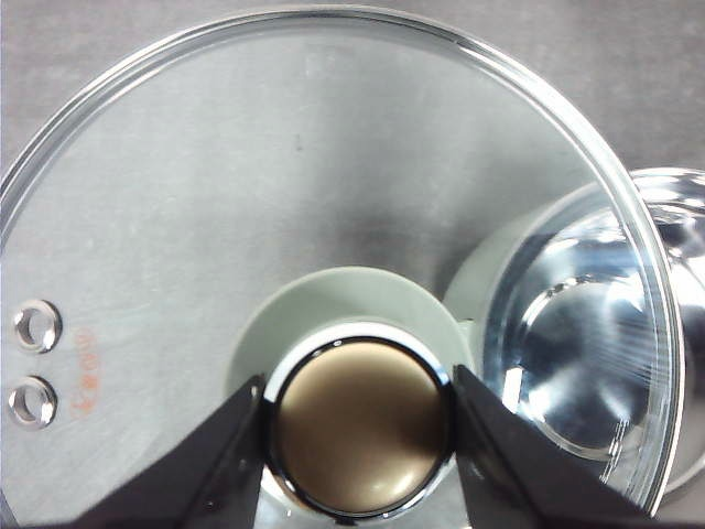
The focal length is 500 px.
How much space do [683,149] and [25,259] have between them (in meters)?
0.576

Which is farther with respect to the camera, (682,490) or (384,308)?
(682,490)

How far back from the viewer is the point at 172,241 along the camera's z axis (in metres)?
0.424

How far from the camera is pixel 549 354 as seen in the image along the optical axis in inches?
14.62

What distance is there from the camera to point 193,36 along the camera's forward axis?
0.160 meters

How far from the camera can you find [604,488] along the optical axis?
7.8cm

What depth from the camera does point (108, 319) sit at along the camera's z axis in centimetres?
41.2

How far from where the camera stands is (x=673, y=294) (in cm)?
17.7

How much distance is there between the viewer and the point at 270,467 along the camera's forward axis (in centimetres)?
11.1

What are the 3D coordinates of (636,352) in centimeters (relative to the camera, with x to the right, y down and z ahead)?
(19.4, 6.4, 36.3)

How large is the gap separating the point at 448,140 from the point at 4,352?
1.344 feet

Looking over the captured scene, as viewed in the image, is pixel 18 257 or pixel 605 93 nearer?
pixel 18 257

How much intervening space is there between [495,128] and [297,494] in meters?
0.403

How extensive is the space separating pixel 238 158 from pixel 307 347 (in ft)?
1.171

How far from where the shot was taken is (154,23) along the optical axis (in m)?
0.456

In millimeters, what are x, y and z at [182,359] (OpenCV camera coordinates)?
(-150, 78, 409)

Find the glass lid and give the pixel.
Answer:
(277, 220)

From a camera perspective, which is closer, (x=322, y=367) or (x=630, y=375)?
(x=322, y=367)
